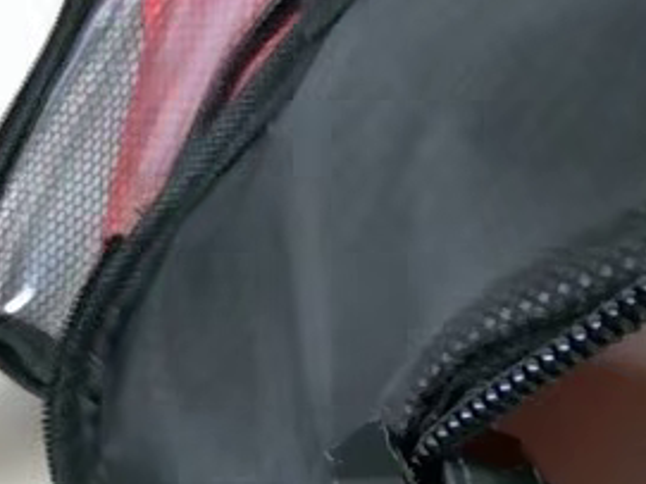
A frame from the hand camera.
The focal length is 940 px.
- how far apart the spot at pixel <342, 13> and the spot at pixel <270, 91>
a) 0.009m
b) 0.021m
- b
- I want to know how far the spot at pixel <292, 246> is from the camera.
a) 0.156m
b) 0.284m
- a
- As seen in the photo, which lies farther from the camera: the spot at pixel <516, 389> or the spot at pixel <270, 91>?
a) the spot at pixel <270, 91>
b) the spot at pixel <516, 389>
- a
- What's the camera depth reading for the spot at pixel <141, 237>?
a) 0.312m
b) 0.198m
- b
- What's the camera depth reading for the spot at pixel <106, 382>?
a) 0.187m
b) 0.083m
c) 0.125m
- a
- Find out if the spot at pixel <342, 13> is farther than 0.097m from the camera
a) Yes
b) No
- a
